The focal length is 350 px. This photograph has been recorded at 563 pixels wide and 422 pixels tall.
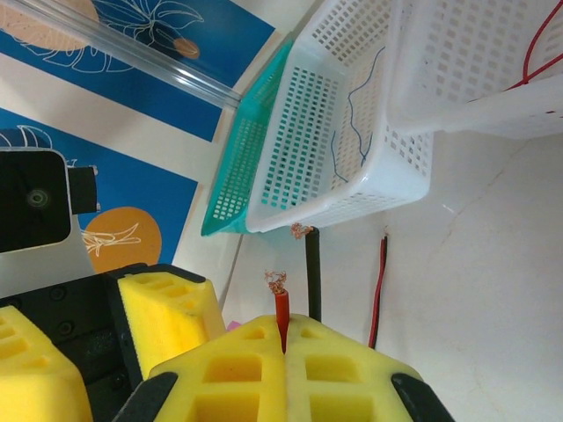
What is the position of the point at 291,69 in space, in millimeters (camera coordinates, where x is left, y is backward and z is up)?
(-19, -562, 230)

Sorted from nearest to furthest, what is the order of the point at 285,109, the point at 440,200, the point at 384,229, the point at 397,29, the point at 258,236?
1. the point at 397,29
2. the point at 440,200
3. the point at 384,229
4. the point at 285,109
5. the point at 258,236

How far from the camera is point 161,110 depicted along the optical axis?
81.9 centimetres

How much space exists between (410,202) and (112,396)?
298 mm

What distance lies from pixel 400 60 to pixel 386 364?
0.882 feet

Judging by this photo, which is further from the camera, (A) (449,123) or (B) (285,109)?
(B) (285,109)

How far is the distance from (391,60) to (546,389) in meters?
0.26

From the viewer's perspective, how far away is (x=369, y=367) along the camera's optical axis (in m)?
0.07

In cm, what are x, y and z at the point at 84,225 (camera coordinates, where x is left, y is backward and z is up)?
(40.6, -71.2, -3.0)

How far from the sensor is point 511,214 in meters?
0.26

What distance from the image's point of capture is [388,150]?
0.27 metres

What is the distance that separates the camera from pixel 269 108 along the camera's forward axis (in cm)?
79.5

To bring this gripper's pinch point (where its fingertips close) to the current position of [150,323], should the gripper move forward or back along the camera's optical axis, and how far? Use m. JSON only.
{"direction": "forward", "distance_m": 0.035}

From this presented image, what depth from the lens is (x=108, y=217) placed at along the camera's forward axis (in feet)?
2.41

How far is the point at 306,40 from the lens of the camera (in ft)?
1.82

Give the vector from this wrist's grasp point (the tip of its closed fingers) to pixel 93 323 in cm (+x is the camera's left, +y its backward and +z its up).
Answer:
(8.4, -5.9, -1.6)

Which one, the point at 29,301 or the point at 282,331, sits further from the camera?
the point at 29,301

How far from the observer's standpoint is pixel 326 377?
7.2 cm

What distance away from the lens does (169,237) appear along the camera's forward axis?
2.574ft

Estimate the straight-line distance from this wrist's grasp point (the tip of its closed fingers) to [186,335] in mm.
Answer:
37

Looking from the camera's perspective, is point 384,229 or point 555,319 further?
point 384,229

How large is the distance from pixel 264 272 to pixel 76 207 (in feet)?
1.62

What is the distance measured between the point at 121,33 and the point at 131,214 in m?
0.40

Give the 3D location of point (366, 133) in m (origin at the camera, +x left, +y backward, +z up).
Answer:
(-0.118, -0.470, 0.106)

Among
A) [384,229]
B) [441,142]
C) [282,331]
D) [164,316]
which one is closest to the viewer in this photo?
[282,331]

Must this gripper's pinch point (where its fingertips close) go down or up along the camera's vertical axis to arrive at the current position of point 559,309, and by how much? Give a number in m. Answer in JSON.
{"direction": "down", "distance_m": 0.029}

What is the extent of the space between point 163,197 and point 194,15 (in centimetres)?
38.5
